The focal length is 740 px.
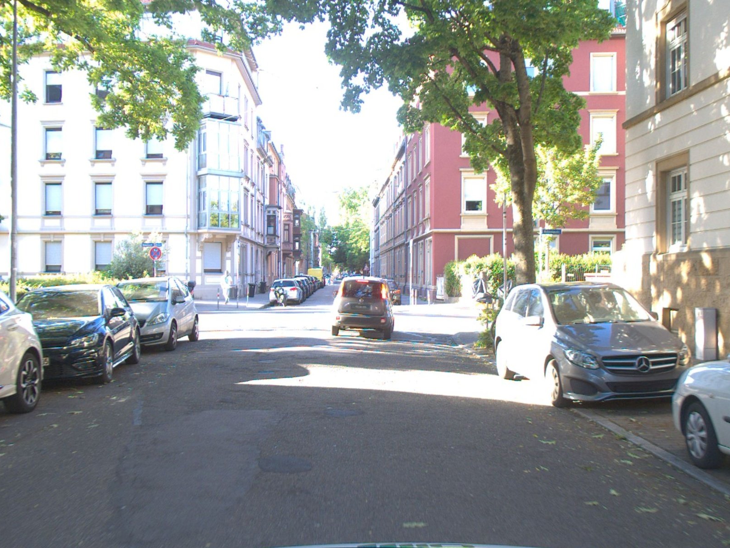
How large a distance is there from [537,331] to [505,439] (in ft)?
11.7

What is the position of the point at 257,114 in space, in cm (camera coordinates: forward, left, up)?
(5809, 846, 1196)

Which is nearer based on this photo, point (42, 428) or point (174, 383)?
point (42, 428)

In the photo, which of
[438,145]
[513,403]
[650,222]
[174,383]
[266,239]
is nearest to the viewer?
[513,403]

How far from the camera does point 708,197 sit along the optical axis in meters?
14.1

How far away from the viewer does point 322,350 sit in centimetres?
1570

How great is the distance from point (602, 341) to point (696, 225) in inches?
260

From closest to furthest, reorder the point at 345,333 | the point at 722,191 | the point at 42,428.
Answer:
the point at 42,428 < the point at 722,191 < the point at 345,333

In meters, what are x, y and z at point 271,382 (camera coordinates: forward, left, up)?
(10.81, 1.37, -1.52)

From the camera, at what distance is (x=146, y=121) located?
24.8 meters

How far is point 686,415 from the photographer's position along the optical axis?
6946 mm

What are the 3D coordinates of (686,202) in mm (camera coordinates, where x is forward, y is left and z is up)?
(15448, -6806, 1441)

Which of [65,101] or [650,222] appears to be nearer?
[650,222]

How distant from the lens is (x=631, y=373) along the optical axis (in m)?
9.05

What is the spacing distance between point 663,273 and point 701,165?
2.60 metres

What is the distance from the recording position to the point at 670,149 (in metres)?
15.7

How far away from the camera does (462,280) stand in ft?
131

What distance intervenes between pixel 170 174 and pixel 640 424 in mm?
39771

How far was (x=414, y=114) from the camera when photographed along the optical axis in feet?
64.6

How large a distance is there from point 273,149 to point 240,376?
62077 millimetres

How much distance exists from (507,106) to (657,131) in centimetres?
342

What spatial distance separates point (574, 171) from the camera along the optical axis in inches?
1254

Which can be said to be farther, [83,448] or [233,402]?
[233,402]
